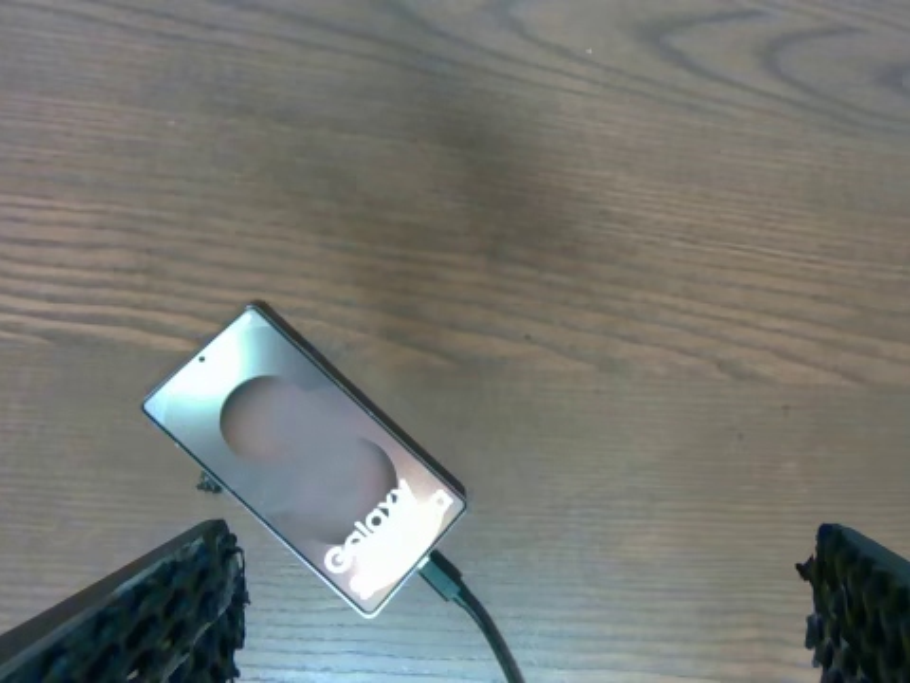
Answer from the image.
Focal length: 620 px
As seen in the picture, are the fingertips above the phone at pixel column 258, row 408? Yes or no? No
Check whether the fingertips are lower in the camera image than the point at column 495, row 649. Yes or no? No
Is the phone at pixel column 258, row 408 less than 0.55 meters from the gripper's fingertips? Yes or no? Yes
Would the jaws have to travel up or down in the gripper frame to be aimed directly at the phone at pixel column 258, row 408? Down
